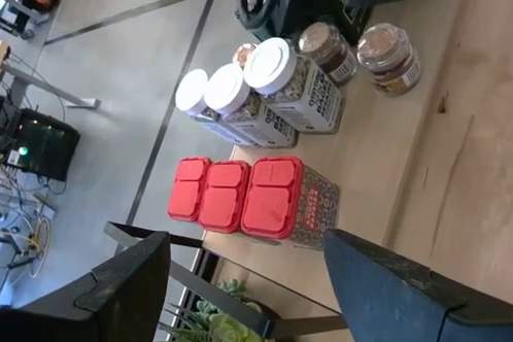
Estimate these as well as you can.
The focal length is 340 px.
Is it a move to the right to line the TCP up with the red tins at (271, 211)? Yes
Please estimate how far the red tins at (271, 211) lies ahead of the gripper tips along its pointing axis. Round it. About 14 cm
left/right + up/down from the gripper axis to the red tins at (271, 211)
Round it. 3 cm right, 5 cm down
